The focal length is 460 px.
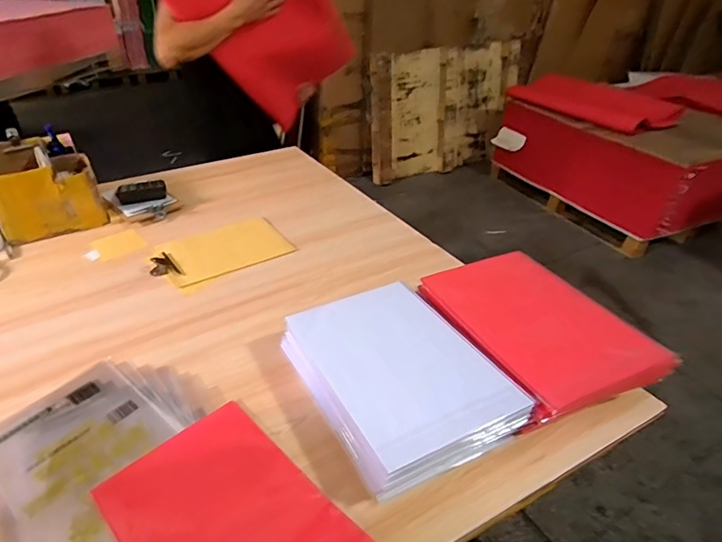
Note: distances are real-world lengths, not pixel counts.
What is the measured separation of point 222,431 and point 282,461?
0.10m

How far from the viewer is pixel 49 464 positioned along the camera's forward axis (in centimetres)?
52.5

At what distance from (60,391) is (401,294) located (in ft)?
1.79

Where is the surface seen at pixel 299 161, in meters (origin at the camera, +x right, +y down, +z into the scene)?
(-0.184, -0.308, 1.336)

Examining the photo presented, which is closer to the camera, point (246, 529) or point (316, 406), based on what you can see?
point (246, 529)

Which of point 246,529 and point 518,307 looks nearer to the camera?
point 246,529

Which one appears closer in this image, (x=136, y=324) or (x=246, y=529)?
(x=246, y=529)

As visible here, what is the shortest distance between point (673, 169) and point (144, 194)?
2.28 meters

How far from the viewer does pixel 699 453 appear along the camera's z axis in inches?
60.25

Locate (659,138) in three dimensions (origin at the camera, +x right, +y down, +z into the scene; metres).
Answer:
(1.371, -0.599, 2.359)

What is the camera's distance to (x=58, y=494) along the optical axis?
495mm

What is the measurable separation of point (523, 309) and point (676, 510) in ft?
3.66

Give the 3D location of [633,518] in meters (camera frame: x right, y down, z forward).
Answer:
(0.781, 0.723, 1.351)

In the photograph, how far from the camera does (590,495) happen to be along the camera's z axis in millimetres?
1399

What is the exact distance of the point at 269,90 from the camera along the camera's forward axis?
65.02 inches

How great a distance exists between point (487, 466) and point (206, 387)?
406 mm

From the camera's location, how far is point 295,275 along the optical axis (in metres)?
0.87

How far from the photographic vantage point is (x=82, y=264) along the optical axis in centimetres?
89.7

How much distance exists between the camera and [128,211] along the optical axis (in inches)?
41.15

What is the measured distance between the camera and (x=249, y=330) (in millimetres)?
756

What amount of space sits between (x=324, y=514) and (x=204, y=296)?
452 millimetres

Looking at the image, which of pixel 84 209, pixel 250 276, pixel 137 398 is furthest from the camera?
pixel 84 209

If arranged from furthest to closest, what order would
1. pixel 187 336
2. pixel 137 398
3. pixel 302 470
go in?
pixel 187 336 → pixel 137 398 → pixel 302 470
